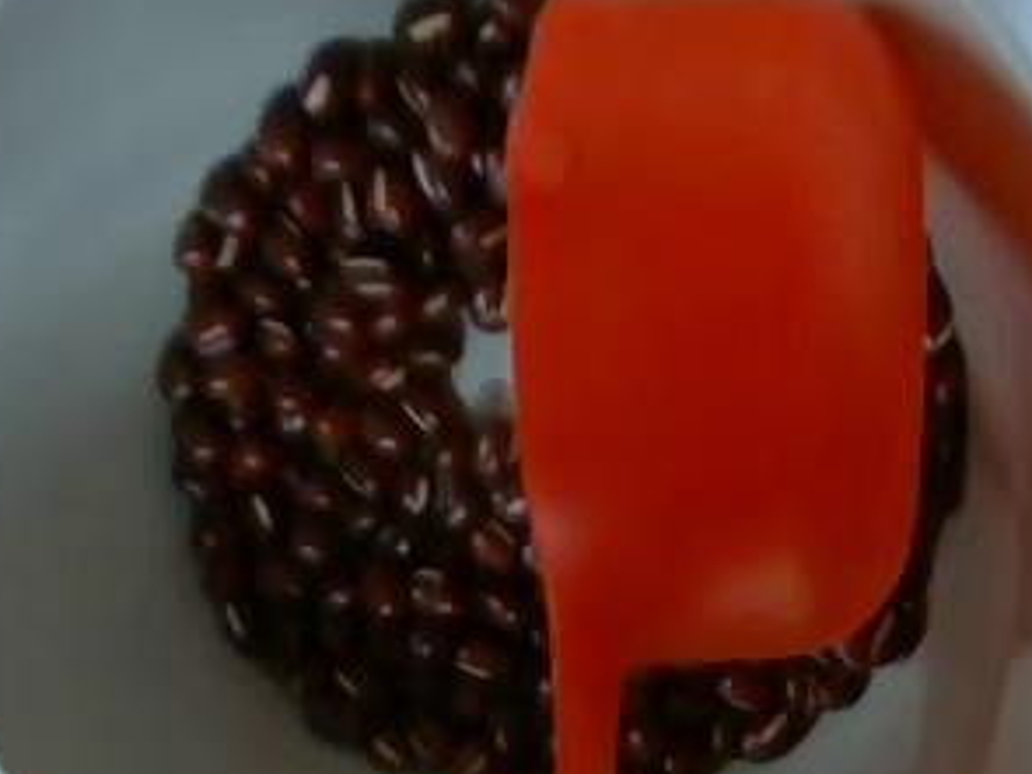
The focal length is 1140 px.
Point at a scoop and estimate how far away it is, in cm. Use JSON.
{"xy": [715, 138], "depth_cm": 8.9}
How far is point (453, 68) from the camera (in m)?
0.132
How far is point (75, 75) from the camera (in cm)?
11.6
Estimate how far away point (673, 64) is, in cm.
9.2
